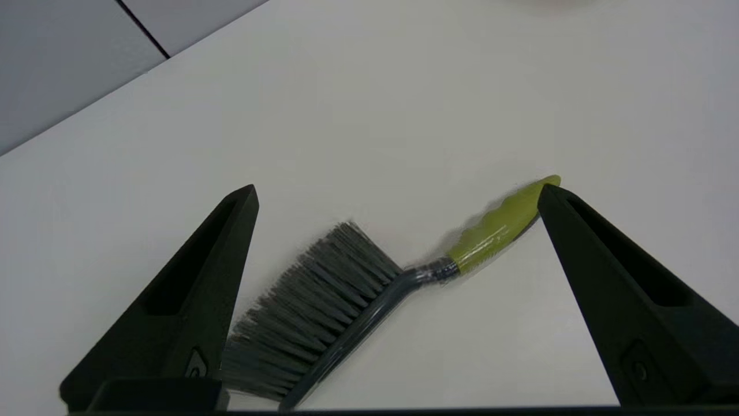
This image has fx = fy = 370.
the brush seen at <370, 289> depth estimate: 264 mm.
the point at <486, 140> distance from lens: 332 mm.
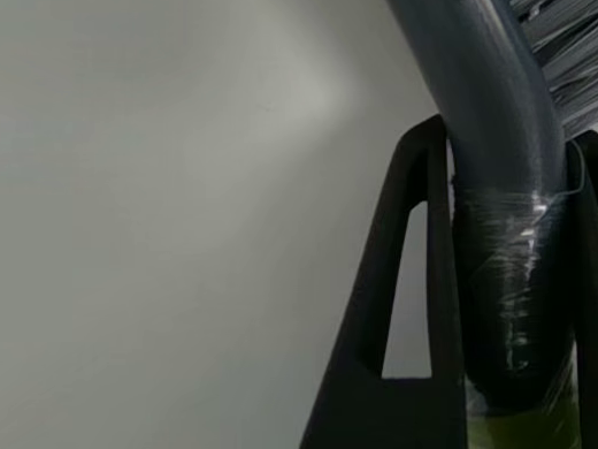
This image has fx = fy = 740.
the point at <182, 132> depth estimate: 158 mm.
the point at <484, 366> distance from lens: 105 mm.
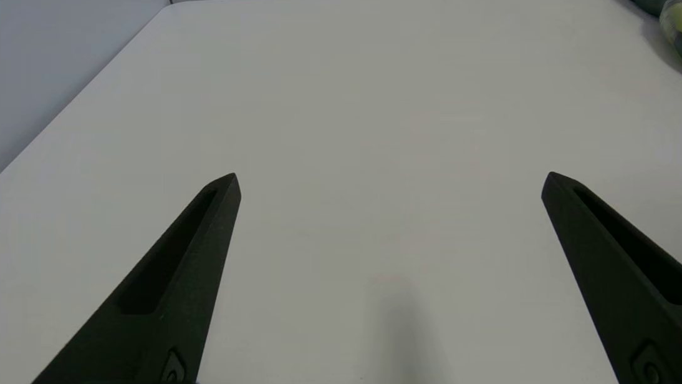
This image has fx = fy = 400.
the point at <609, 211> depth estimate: 94 mm.
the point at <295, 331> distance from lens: 198 mm.
